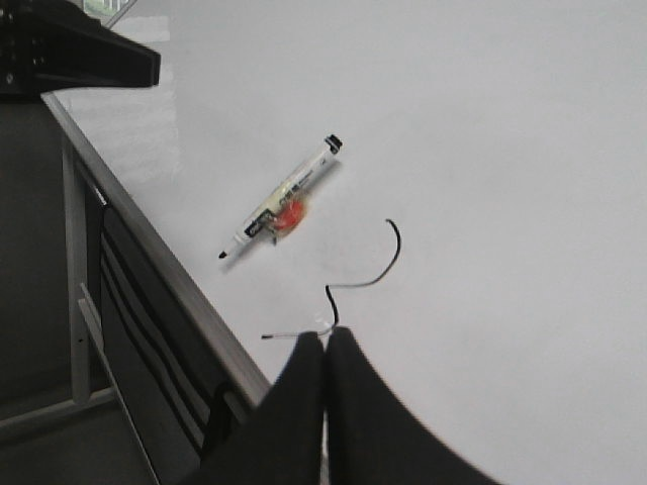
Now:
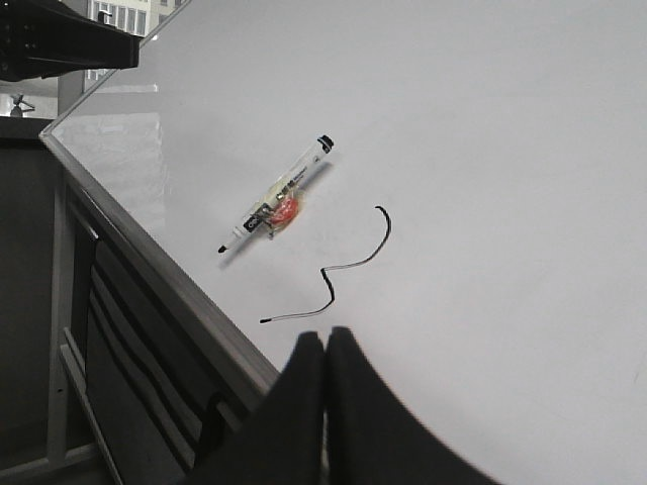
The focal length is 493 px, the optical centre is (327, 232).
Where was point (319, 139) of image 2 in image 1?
[327, 140]
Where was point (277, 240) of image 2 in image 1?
[280, 248]
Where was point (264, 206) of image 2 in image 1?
[266, 212]
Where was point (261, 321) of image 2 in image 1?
[262, 337]
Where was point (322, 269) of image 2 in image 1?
[327, 286]
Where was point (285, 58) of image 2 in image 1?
[294, 23]
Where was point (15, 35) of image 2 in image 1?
moved
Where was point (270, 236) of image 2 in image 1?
[273, 242]
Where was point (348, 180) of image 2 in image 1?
[357, 183]
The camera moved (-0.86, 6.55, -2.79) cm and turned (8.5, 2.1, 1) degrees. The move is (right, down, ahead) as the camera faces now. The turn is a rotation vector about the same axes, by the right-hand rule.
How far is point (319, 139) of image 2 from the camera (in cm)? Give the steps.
Same point in image 1: (327, 140)
Lens distortion: small
With the camera's turn undone = (327, 140) rotated by (-8.5, -2.1, -1) degrees = (308, 214)
Shift in y = 214 − 139 = 75 px
Pixels from centre = 214 − 232 = -18 px
Depth = (focal length × move down − pixels from centre × move ahead) ÷ shift = (493 × 6.55 − (-18) × (-2.79)) ÷ 75 = (3229.15 − 50.22) ÷ 75 = 3178.93 ÷ 75 = 42.4 cm
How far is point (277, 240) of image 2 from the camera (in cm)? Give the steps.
Same point in image 1: (280, 248)
Lens distortion: small
With the camera's turn undone = (280, 248) rotated by (-8.5, -2.1, -1) degrees = (262, 323)
Shift in y = 323 − 240 = 83 px
Pixels from centre = 323 − 232 = 91 px
Depth = (focal length × move down − pixels from centre × move ahead) ÷ shift = (493 × 6.55 − 91 × (-2.79)) ÷ 83 = (3229.15 − (-253.89)) ÷ 83 = 3483.04 ÷ 83 = 42.0 cm
